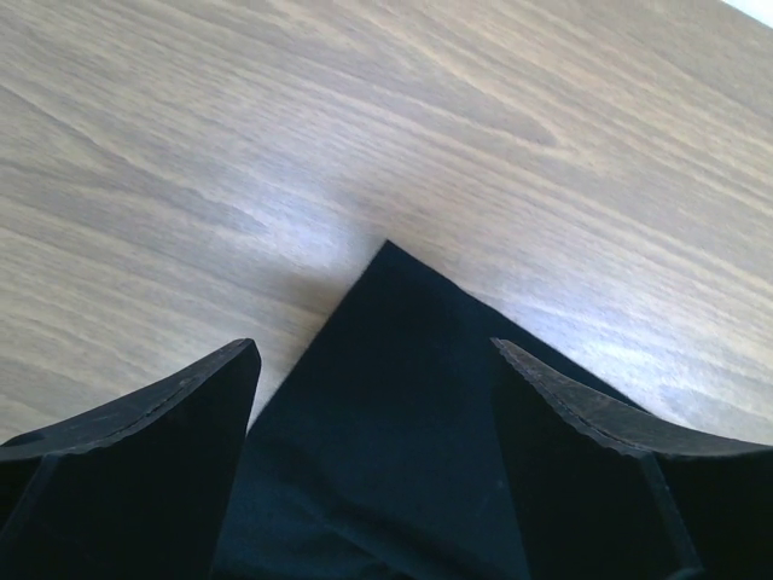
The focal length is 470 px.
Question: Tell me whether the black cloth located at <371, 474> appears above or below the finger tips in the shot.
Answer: Below.

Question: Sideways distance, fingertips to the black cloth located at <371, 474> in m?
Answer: Left: 0.002 m.

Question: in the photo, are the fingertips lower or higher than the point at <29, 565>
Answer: Higher.

